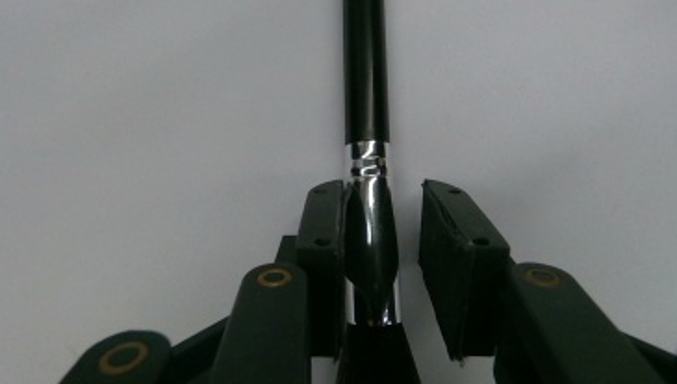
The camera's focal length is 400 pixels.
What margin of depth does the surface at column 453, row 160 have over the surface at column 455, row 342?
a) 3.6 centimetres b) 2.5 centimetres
a

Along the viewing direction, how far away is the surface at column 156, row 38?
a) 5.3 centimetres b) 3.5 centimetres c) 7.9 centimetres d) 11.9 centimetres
d

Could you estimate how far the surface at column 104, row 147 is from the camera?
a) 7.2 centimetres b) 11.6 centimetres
b

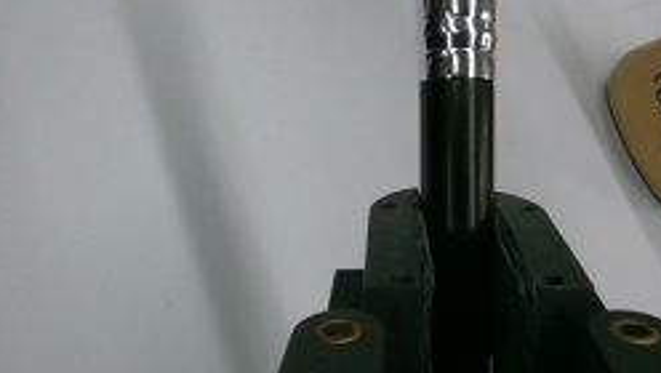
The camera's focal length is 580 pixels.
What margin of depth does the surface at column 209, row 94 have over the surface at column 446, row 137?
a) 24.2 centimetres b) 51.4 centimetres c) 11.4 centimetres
c

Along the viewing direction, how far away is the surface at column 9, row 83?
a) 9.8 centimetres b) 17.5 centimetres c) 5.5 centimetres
b

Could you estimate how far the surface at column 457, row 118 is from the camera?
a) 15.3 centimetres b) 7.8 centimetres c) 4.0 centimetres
b

